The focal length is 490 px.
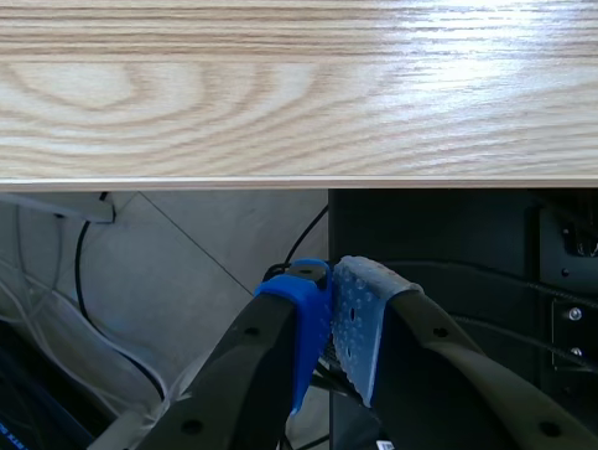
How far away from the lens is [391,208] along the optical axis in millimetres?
378

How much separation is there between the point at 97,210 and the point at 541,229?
0.647 meters

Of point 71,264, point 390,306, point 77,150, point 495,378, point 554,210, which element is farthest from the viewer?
point 71,264

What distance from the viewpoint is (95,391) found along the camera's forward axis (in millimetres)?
811

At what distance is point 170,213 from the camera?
85.5 cm

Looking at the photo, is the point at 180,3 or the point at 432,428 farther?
the point at 180,3

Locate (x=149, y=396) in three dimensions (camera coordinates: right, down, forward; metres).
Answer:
(-0.262, 0.299, 0.827)

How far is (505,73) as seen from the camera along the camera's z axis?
0.150 m

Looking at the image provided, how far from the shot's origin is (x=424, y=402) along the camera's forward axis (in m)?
0.086

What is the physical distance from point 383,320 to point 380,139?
0.065 m

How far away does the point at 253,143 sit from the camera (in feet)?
0.476

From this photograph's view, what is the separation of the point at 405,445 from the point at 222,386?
0.043 m

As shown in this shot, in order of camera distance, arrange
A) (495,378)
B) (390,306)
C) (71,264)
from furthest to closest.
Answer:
(71,264)
(390,306)
(495,378)

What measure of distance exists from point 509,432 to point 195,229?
2.690ft

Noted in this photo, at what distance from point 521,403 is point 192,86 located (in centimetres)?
11.9

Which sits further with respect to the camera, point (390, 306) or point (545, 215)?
point (545, 215)

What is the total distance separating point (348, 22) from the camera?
0.487 ft

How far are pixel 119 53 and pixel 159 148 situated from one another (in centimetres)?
3.0

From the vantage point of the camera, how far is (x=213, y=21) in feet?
0.481

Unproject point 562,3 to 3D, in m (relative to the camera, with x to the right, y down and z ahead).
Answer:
(0.080, -0.067, 0.152)

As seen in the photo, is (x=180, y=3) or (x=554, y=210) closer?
(x=180, y=3)

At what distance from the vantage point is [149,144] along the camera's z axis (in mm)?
143

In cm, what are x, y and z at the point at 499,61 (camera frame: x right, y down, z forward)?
(6.0, -4.9, 15.0)
